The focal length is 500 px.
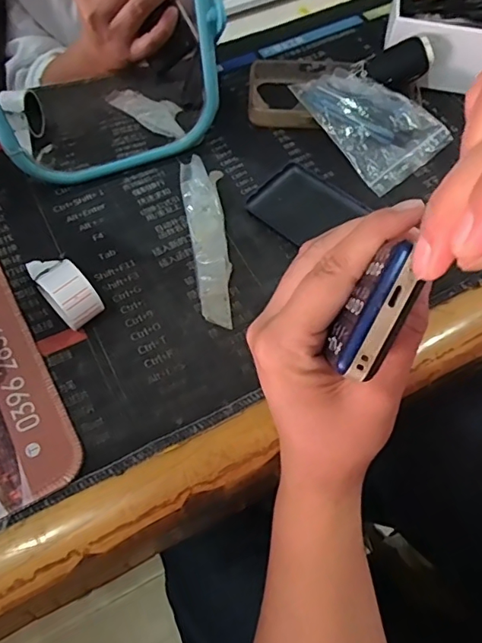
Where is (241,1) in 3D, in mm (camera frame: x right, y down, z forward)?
(0, -288, 447)

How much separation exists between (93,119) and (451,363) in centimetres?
35.3

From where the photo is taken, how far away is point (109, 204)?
1.159 ft

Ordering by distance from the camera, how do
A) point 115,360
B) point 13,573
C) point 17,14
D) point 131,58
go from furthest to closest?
point 17,14 → point 131,58 → point 115,360 → point 13,573

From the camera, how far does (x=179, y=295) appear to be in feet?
1.051

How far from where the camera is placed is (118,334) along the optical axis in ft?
1.008

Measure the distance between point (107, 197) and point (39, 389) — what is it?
0.487ft

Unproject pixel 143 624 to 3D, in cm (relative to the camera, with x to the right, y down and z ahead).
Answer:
(-18.7, 58.0, 95.0)

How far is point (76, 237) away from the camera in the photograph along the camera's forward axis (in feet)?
1.115

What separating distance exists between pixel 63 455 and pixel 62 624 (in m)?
0.795

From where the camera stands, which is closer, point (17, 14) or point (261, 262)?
point (261, 262)

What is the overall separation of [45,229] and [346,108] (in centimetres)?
23.2

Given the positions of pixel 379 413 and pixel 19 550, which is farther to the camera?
pixel 19 550

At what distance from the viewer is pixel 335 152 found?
1.208ft

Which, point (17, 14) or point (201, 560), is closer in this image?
point (201, 560)

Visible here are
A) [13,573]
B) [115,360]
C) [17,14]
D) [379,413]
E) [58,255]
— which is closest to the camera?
[379,413]

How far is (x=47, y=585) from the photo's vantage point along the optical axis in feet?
0.837

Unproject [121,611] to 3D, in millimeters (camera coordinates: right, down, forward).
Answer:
(-224, 543, 927)

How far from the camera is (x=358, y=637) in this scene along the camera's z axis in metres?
0.250

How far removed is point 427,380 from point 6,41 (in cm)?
68.6

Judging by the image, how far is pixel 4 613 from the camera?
9.86 inches

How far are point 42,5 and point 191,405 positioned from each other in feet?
2.021

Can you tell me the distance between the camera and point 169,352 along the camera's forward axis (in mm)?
304
